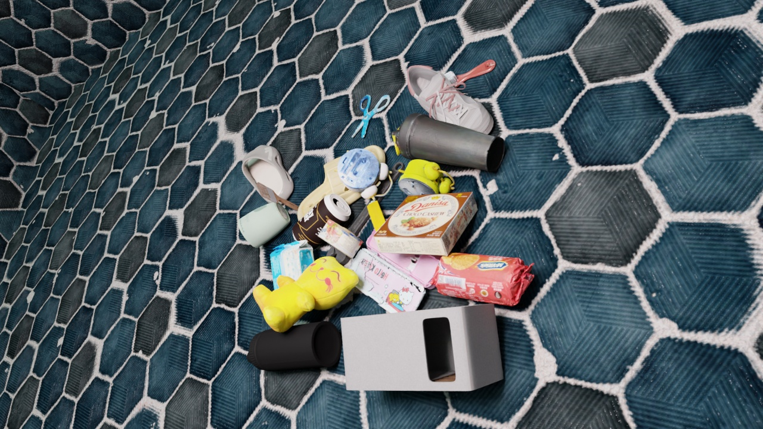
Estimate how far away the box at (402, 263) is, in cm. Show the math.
Edges: (355, 255), (433, 287)
True size parallel to the image plane: about 16.4 cm
Apparent size = sqrt((433 - 355)^2 + (287 - 255)^2) = 84 px
Focal length: about 550 px
Depth = focal length * true size / apparent size = 550 * 16.4 / 84 = 107.4 cm
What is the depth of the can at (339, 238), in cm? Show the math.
Edges: (323, 227), (358, 250)
True size parallel to the image plane: about 8.6 cm
Apparent size = sqrt((358 - 323)^2 + (250 - 227)^2) = 42 px
Depth = focal length * true size / apparent size = 550 * 8.6 / 42 = 112.6 cm
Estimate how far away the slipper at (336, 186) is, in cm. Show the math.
Edges: (301, 202), (385, 161)
True size parallel to the image plane: about 21.3 cm
Apparent size = sqrt((385 - 301)^2 + (202 - 161)^2) = 93 px
Depth = focal length * true size / apparent size = 550 * 21.3 / 93 = 126.0 cm
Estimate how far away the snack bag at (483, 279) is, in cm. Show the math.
Edges: (436, 271), (530, 284)
True size parallel to the image plane: about 15.6 cm
Apparent size = sqrt((530 - 436)^2 + (284 - 271)^2) = 95 px
Depth = focal length * true size / apparent size = 550 * 15.6 / 95 = 90.3 cm
